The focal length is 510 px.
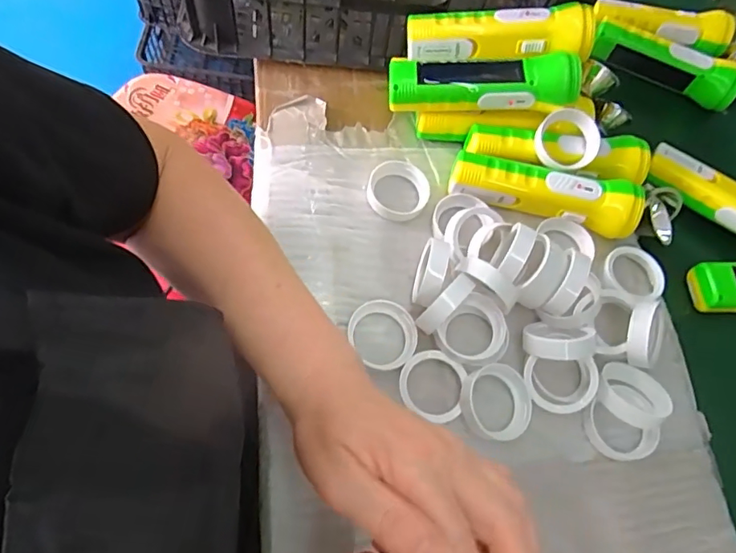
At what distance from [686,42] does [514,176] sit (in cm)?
28.6

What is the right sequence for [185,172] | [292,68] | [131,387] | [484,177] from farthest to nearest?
[292,68] → [484,177] → [185,172] → [131,387]

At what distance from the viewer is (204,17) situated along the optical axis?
0.47 m

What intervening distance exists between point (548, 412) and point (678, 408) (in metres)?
0.10

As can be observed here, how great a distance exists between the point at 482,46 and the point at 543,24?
0.172 ft

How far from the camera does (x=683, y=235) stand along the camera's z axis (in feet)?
1.55

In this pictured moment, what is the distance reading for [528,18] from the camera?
43.0 centimetres

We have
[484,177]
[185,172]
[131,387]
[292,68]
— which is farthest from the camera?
[292,68]

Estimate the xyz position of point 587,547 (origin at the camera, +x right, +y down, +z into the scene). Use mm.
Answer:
(146, 181, 341)

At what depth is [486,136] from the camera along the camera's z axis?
1.438ft

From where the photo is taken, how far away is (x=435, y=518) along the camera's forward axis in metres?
0.22

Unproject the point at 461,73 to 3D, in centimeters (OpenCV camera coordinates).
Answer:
(8.2, -17.8, 44.4)

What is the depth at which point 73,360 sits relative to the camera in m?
0.19

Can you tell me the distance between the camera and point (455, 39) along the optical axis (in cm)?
44.2

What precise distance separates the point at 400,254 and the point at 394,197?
0.06m

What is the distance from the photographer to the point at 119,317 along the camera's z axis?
8.59 inches

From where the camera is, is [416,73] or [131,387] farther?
[416,73]

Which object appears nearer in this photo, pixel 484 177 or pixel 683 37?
pixel 484 177

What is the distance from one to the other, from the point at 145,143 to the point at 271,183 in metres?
0.14

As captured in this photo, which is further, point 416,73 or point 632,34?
point 632,34

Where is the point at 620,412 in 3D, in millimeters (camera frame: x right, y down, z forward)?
(181, 98, 363)

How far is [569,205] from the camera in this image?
425 mm

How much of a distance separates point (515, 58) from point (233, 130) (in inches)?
17.76
